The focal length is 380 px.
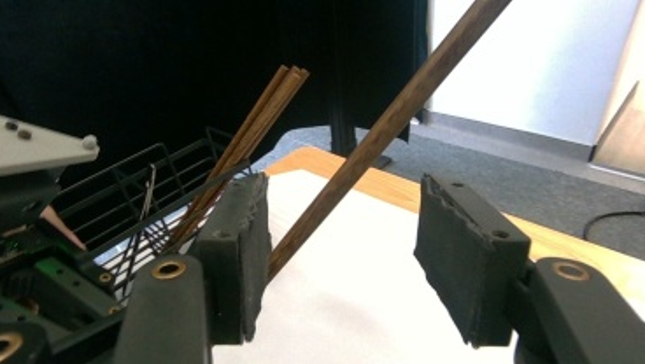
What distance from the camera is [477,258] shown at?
7.4 cm

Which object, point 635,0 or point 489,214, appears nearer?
point 489,214

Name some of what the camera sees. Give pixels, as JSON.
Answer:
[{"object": "chopstick", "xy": [395, 111]}]

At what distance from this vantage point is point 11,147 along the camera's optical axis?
0.143 m

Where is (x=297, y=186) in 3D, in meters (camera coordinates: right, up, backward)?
(-0.036, -0.006, -0.541)

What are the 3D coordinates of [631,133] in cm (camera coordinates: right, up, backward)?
(136.5, 21.3, -171.1)

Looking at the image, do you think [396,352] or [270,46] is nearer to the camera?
[396,352]

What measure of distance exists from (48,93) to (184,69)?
37.3 cm

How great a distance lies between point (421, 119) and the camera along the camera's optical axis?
204.0 cm

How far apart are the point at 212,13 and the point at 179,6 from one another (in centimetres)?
10.9

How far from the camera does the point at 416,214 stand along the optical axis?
1.517 feet

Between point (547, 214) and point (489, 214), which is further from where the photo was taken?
point (547, 214)

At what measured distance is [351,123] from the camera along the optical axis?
1633 millimetres

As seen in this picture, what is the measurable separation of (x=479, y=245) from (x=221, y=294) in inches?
1.99

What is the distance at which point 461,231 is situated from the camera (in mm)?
80

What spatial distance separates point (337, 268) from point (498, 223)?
33.9 cm

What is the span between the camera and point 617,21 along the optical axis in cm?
129.9

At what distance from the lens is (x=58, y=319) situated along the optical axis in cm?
17.0
